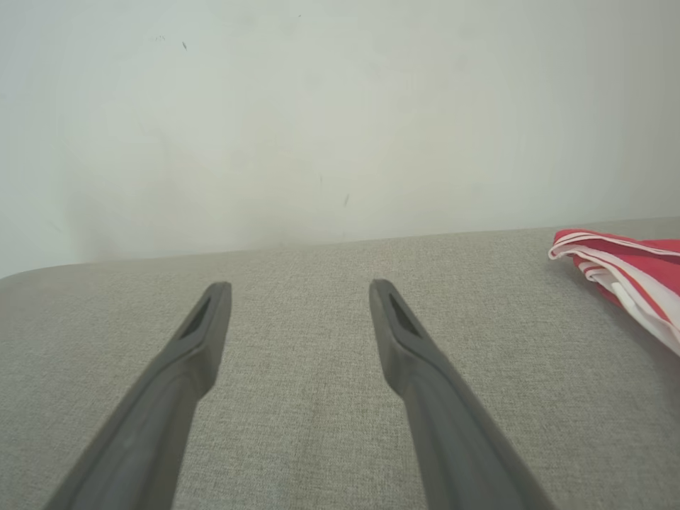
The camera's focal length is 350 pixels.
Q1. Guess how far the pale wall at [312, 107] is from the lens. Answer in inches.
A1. The pale wall at [312, 107] sits about 19.1 in away.

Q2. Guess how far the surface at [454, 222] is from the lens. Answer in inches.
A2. The surface at [454, 222] sits about 20.8 in away.

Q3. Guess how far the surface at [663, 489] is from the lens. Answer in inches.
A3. The surface at [663, 489] sits about 5.3 in away.

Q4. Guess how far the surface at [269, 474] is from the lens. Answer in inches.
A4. The surface at [269, 474] sits about 6.2 in away.

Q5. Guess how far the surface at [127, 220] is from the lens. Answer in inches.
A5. The surface at [127, 220] sits about 23.6 in away.

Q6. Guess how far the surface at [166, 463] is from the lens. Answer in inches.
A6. The surface at [166, 463] sits about 2.3 in away.

